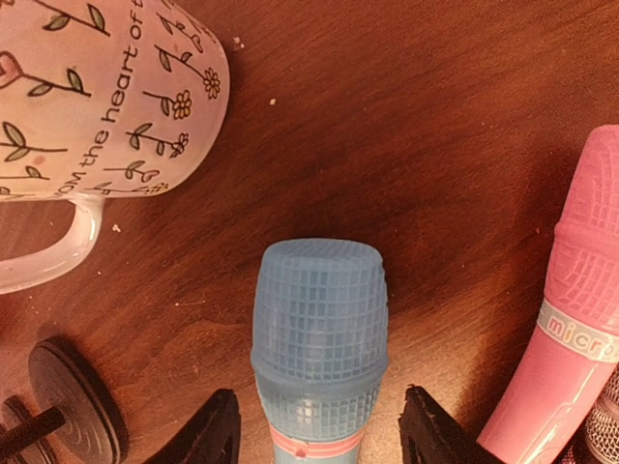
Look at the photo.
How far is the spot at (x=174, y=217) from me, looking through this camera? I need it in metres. 0.145 metres
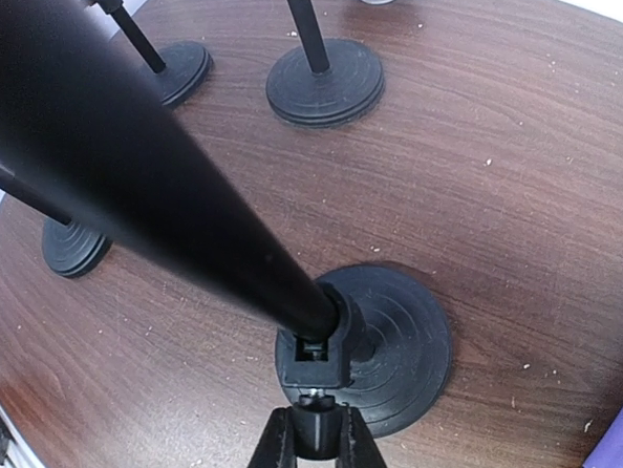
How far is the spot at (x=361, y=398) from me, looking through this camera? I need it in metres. 0.193 metres
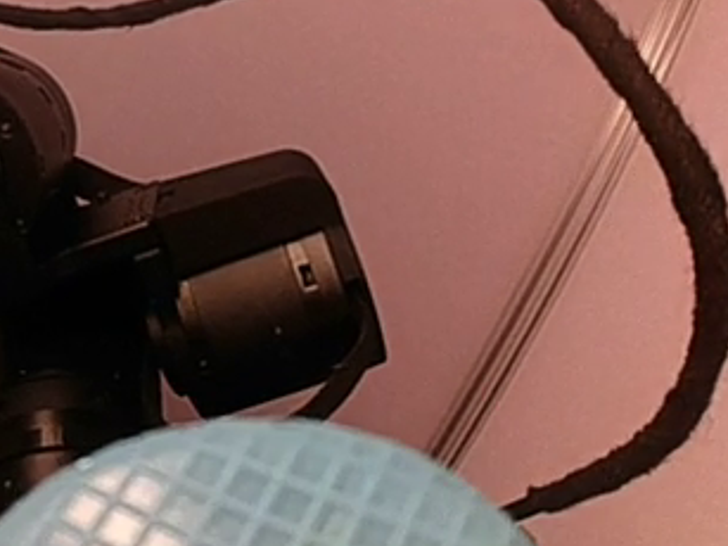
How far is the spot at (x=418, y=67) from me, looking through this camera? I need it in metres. 0.633 metres
